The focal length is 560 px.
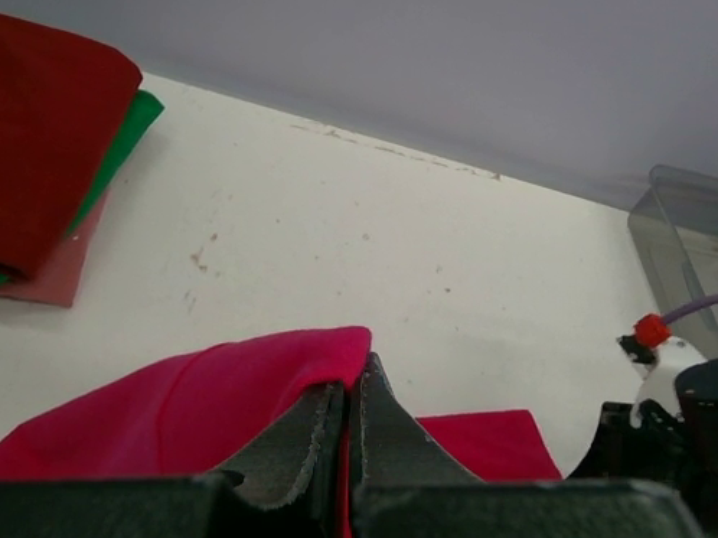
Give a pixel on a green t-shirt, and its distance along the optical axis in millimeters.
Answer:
[116, 150], 509 millimeters

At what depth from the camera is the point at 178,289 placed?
1.711ft

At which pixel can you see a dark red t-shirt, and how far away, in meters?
[3,133], 0.423 meters

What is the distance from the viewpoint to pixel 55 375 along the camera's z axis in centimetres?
44.9

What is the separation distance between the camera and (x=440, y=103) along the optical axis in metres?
0.704

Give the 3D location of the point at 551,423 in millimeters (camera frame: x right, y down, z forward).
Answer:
(201, 161, 575)

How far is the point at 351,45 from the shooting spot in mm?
642

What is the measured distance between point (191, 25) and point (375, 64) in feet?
0.692

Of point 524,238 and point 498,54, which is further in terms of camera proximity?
point 524,238

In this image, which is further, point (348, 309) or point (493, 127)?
point (493, 127)

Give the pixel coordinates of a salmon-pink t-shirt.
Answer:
[46, 280]

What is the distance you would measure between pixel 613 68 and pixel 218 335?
0.541 m

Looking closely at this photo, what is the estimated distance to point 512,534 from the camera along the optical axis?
0.103 ft

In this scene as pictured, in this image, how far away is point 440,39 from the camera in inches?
24.80

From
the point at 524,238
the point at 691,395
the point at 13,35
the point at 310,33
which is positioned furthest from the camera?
the point at 524,238

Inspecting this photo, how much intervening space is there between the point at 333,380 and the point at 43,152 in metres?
0.405

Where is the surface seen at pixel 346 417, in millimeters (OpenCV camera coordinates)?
(-2, 27, 104)

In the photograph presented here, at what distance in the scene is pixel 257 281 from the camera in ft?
1.811

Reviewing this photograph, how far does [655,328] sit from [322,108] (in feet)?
1.557

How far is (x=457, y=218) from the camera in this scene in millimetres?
691
